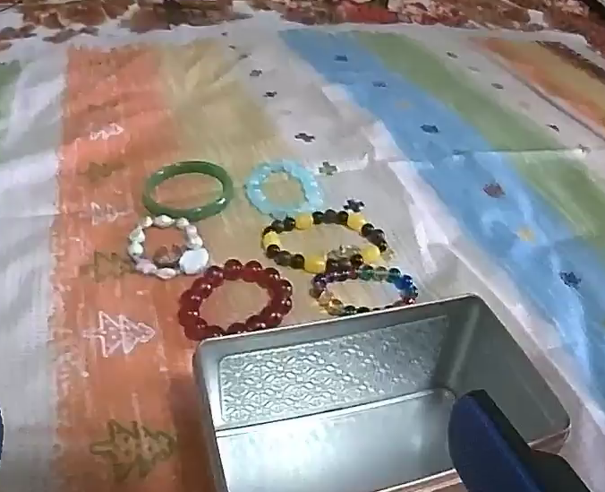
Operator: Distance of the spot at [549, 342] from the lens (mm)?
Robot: 334
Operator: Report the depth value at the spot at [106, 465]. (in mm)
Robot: 240
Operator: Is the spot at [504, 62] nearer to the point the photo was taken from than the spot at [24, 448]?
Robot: No
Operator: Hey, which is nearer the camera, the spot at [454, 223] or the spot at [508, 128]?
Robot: spot at [454, 223]
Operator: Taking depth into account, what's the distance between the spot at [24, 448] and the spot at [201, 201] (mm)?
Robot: 248
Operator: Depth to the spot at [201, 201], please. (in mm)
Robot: 434
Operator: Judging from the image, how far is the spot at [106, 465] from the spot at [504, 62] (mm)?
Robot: 808
